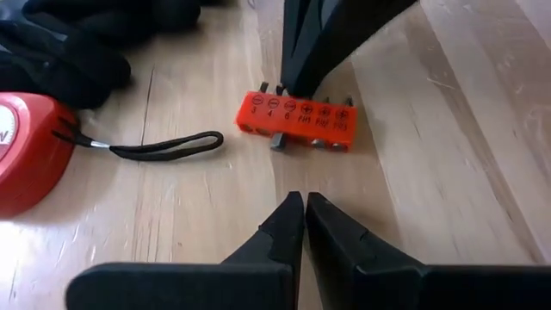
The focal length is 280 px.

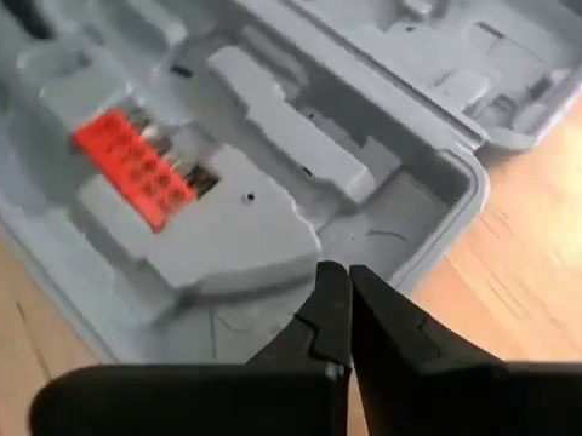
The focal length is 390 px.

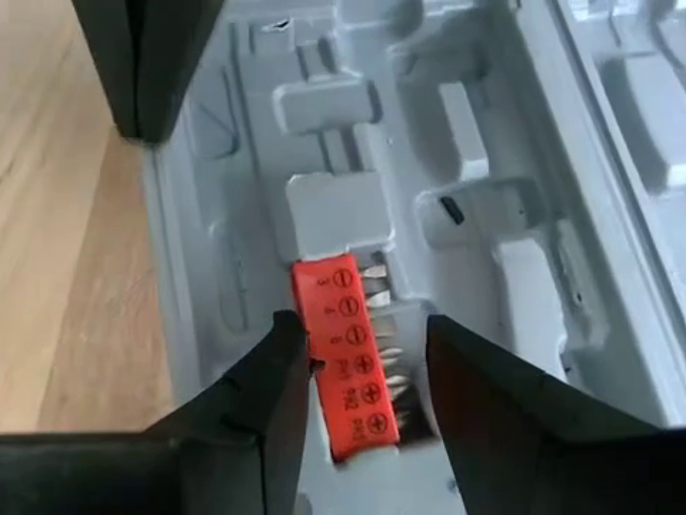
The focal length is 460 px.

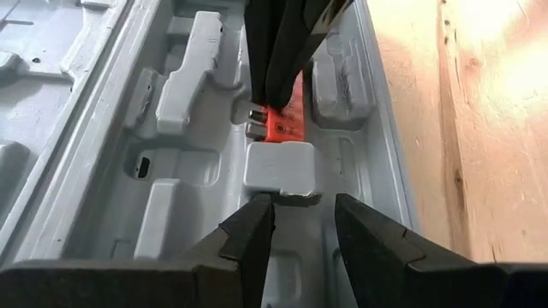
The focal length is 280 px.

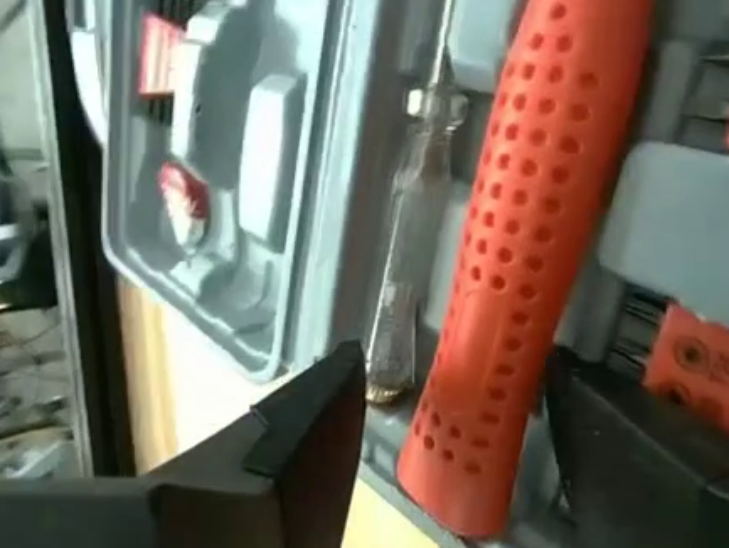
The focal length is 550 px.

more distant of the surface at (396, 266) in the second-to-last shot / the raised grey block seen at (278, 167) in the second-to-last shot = raised grey block seen at (278, 167) in the second-to-last shot
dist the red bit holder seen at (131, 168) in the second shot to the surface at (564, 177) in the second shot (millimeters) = 165
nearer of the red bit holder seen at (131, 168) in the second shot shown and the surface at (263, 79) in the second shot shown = red bit holder seen at (131, 168) in the second shot shown
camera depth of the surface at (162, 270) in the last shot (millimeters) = 199
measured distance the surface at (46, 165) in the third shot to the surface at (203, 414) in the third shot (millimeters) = 122
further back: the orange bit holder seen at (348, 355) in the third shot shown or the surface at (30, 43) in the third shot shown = surface at (30, 43) in the third shot shown
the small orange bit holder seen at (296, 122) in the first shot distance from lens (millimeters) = 115
